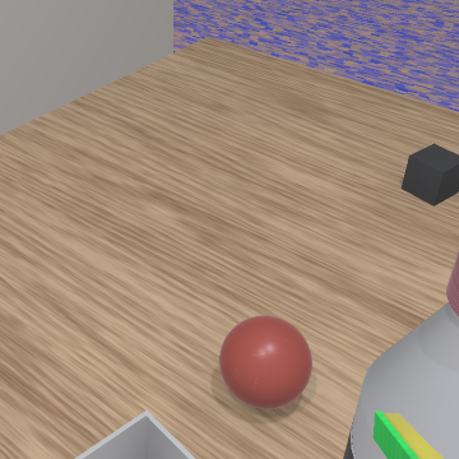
Q1. What is the fingertip distance to the ball? Report lengths in centimeters.
A1. 19.4 cm

Q2. How much should the end effector move right or left, up or down, and forward or back to get to the cube? Report lengths in centimeters.
A2. 22.2 cm right, 1.7 cm up, 35.0 cm forward

Q3. Can you tell me how I should move the hand, sideways, vertically and forward or back, to get to point 415,335? Report lengths in centimeters.
A3. 8.1 cm right, 0.5 cm up, 4.2 cm forward

Q4. Point 310,263: how far in front of the fingers, along the direction the hand points? Report lengths in centimeters.
A4. 30.3 cm

Q5. Which way is point 310,263 from the fingertips, left or right, and how far? Report lengths in centimeters.
A5. 12.1 cm right

